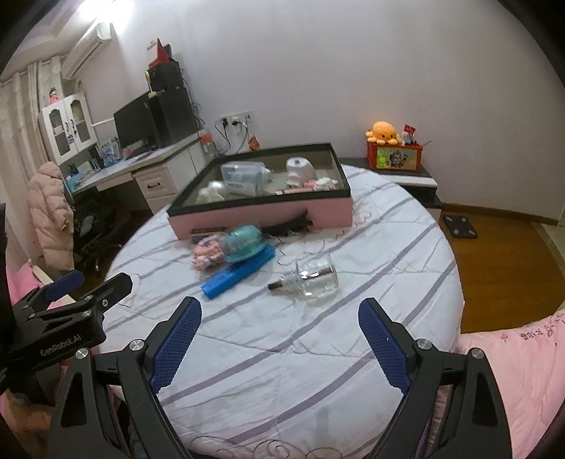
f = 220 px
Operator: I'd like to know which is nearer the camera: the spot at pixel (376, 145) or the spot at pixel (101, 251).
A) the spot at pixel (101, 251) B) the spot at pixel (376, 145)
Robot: B
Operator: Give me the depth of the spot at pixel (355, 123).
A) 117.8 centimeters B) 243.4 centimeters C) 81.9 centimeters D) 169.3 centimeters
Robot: A
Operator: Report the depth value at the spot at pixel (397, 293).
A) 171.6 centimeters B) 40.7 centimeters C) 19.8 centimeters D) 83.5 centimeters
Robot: C
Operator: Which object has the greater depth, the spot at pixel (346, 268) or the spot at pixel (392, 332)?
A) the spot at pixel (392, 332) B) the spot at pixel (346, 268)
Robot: B
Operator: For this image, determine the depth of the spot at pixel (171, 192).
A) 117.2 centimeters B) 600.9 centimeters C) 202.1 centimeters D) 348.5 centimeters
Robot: A
